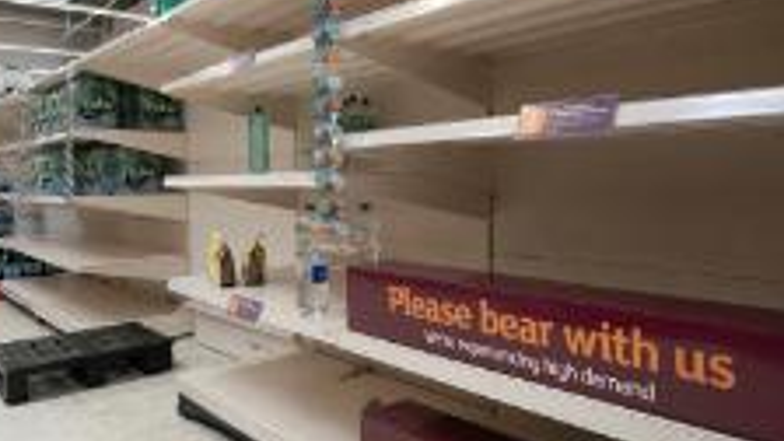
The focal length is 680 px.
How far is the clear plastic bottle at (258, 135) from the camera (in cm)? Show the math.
Edges: (259, 107), (258, 172)
True span ≈ 27.0 cm
Span in the image = √((259 − 258)² + (172 − 107)²) = 65 px
Depth = focal length × true span / span in the image = 680 × 27.0 / 65 = 282.5 cm
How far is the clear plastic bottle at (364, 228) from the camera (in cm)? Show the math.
Edges: (362, 200), (368, 263)
True span ≈ 22.8 cm
Span in the image = √((368 − 362)² + (263 − 200)²) = 63 px
Depth = focal length × true span / span in the image = 680 × 22.8 / 63 = 246.1 cm
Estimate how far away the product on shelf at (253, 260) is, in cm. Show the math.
Edges: (256, 238), (254, 286)
True span ≈ 18.9 cm
Span in the image = √((256 − 254)² + (286 − 238)²) = 48 px
Depth = focal length × true span / span in the image = 680 × 18.9 / 48 = 267.7 cm
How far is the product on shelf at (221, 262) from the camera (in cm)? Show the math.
Edges: (216, 231), (225, 288)
True span ≈ 22.0 cm
Span in the image = √((225 − 216)² + (288 − 231)²) = 58 px
Depth = focal length × true span / span in the image = 680 × 22.0 / 58 = 257.9 cm
